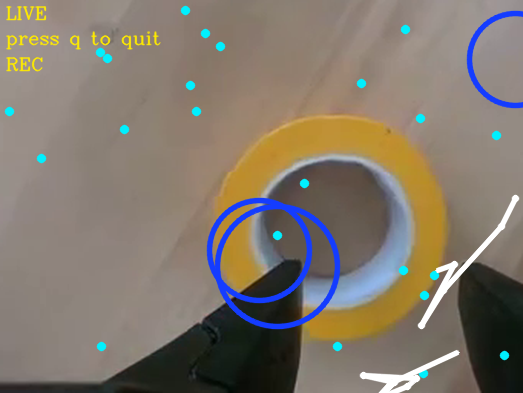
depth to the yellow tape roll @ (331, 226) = 160 millimeters
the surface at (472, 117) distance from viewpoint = 153 millimeters
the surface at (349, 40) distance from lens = 154 millimeters
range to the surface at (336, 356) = 164 millimeters
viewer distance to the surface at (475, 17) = 150 millimeters
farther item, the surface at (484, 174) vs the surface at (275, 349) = the surface at (484, 174)
